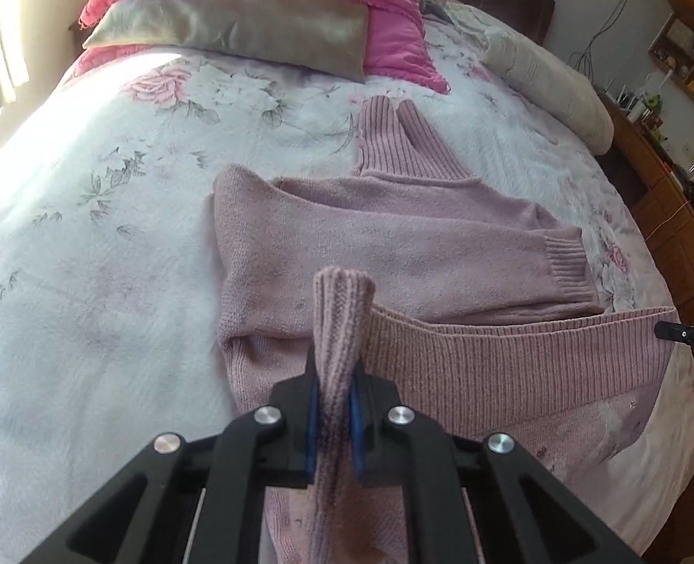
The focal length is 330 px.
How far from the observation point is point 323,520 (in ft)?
0.329

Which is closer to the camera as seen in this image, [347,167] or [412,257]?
[412,257]

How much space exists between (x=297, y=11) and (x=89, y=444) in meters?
0.613

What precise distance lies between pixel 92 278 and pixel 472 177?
1.434 ft

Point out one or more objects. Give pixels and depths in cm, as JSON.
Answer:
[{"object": "white rose-print bedspread", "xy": [67, 298], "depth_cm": 17.0}]

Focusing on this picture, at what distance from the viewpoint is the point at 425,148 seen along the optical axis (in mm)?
407

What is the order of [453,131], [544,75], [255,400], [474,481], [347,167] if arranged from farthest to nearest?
[544,75] → [453,131] → [347,167] → [255,400] → [474,481]

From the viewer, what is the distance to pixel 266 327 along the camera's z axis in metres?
0.224

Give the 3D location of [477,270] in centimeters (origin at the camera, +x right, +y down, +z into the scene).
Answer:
(14.3, -1.2, 33.5)

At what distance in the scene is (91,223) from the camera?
0.203 m

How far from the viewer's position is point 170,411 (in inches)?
7.06

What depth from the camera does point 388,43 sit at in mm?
474

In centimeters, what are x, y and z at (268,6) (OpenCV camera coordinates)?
(-12.1, -44.3, 37.0)

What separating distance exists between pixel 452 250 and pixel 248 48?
0.421m

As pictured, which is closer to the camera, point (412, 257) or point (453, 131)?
point (412, 257)

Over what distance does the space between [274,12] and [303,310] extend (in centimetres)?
47.7

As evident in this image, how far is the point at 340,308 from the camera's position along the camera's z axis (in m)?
0.111

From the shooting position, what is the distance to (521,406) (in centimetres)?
19.3
